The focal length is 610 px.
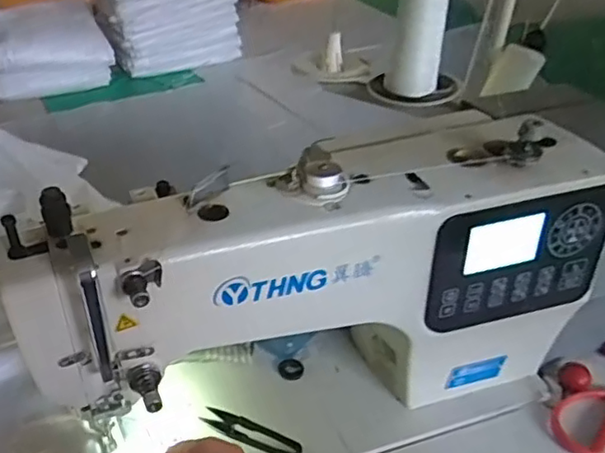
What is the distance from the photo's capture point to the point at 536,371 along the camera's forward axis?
0.64 meters

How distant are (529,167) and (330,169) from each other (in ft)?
0.51

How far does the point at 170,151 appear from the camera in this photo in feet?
8.87

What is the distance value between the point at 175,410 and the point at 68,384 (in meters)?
0.17

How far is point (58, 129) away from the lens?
8.970 feet

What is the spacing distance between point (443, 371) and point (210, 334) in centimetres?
26.2

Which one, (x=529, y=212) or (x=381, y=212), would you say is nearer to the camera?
(x=381, y=212)

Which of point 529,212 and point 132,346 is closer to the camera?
point 132,346

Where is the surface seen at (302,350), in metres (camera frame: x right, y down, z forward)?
(-0.002, 0.130, 0.635)

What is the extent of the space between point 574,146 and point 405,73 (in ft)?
1.39

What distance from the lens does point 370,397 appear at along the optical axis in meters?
0.60

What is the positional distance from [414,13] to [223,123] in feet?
5.96

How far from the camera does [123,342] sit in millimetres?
407

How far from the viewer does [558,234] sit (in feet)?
1.69

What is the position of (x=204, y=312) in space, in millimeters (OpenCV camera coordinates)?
(-70, 61, 422)

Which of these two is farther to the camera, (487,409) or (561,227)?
(487,409)

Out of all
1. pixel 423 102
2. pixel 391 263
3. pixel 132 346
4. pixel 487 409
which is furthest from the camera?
pixel 423 102

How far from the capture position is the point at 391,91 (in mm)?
933

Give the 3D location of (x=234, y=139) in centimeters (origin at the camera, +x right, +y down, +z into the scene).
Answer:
(-29.9, -35.7, 262.8)

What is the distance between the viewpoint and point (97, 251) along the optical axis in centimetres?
38.4

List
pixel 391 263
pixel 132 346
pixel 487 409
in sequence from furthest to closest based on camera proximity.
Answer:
pixel 487 409, pixel 391 263, pixel 132 346

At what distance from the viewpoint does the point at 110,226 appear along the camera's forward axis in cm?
40.8

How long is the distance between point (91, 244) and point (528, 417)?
43.3cm
